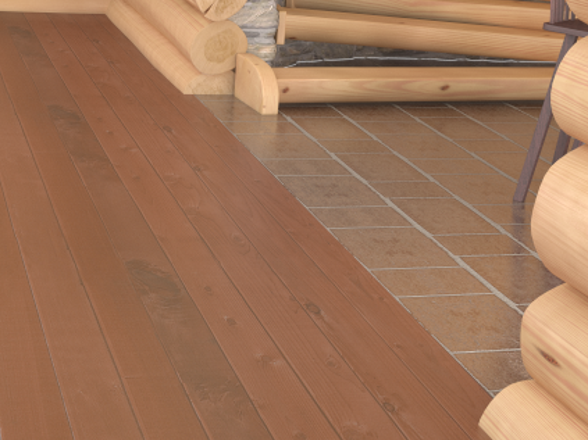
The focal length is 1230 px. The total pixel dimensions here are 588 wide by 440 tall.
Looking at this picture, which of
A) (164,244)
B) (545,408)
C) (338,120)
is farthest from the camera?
(338,120)

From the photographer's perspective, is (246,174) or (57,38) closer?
(246,174)

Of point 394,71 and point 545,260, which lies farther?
point 394,71

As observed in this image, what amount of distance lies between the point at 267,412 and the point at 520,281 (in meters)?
1.66

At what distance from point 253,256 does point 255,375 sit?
1142 mm

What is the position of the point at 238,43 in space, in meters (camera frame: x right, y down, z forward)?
(-0.35, -1.09, 7.74)

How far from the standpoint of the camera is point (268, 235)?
5252 millimetres

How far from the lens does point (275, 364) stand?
3.99 m

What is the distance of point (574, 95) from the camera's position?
11.0 ft

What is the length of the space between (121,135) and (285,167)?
97cm

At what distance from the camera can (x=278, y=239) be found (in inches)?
205

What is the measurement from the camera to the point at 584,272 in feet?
10.7

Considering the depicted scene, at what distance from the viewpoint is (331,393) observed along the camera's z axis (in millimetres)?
3814

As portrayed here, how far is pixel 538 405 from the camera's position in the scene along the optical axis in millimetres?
3537

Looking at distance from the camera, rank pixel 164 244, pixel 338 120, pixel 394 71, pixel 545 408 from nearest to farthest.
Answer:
pixel 545 408 → pixel 164 244 → pixel 338 120 → pixel 394 71

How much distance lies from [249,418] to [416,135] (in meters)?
3.84

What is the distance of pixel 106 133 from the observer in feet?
21.9

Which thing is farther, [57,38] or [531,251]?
[57,38]

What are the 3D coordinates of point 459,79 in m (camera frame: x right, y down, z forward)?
(1.04, -0.88, 7.89)

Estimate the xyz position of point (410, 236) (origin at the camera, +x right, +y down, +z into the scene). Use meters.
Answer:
(0.51, 0.07, 5.38)

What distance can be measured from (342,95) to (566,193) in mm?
4384

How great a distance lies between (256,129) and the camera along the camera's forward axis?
23.1 feet

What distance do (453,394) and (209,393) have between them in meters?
0.78
